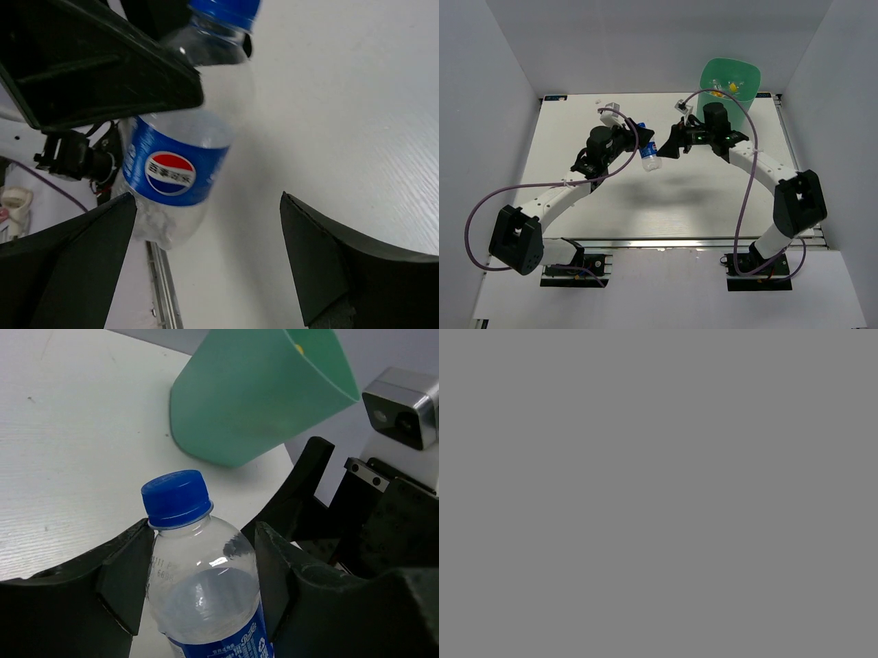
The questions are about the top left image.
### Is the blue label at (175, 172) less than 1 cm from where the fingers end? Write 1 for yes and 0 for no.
0

